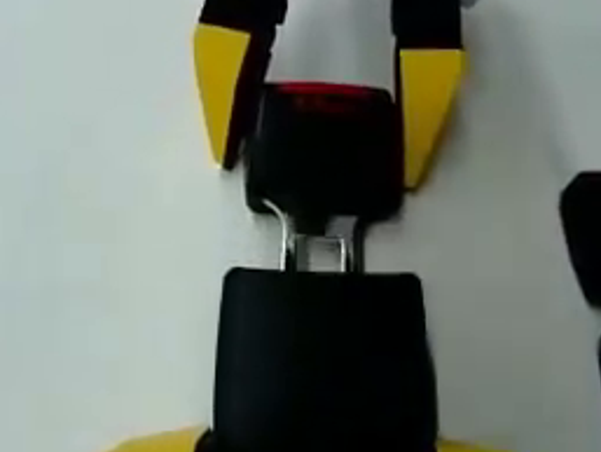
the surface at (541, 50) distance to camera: 0.23 metres
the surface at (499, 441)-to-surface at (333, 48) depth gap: 0.09 metres
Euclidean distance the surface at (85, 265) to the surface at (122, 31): 0.13 metres
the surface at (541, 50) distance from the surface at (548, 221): 0.11 metres
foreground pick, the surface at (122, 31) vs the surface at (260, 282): the surface at (260, 282)
